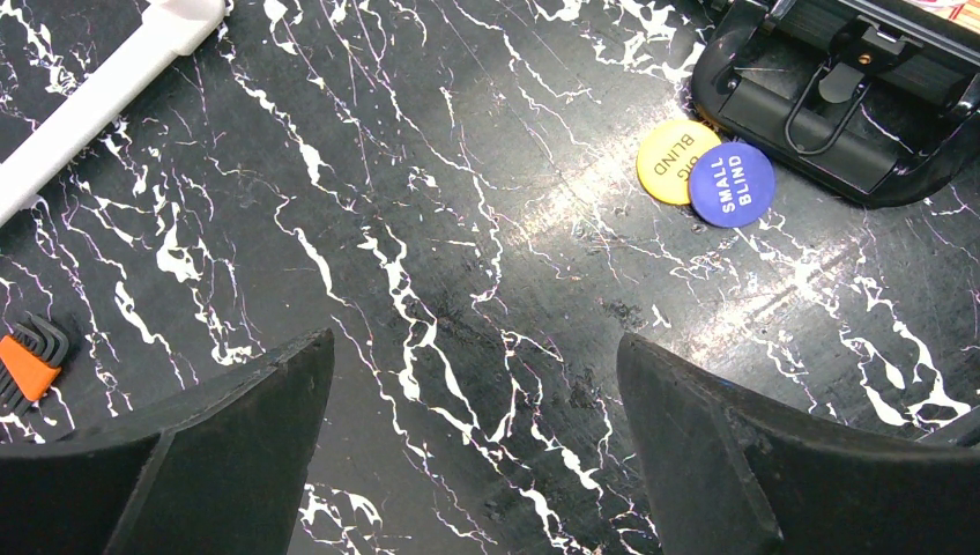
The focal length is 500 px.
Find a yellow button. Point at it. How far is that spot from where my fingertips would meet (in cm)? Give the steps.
Where the fingertips would meet: at (472, 342), depth ≈ 14.9 cm
Yellow button: at (682, 139), depth ≈ 28.8 cm
Ahead = object depth - fingertip depth = 28.8 - 14.9 = 13.9 cm
Right of the fingertips ≈ 11.9 cm
Down from the fingertips ≈ -10.0 cm
Total distance = √(ahead² + right² + down²) = √(13.9² + 11.9² + (-10.0)²) = 20.9 cm
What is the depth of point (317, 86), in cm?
33.4
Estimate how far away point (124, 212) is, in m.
0.362
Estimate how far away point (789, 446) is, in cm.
6.7
